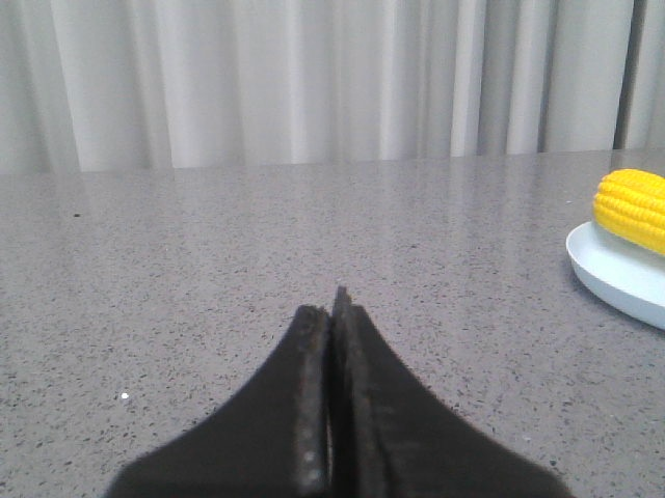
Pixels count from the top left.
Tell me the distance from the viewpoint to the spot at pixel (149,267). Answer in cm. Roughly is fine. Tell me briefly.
41 cm from the camera.

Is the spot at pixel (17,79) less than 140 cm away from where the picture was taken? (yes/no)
Yes

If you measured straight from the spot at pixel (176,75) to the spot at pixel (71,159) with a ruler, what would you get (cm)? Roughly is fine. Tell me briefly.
Close to 20 cm.

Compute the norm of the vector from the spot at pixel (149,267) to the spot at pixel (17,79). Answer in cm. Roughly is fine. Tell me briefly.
About 47 cm, straight-line.

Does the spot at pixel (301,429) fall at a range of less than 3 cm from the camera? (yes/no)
No

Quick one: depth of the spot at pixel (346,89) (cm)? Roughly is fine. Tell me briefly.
73 cm, roughly.

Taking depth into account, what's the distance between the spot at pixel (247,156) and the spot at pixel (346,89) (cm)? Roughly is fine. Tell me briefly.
Looks like 17 cm.

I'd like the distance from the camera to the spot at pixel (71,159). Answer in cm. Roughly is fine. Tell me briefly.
It's about 74 cm away.

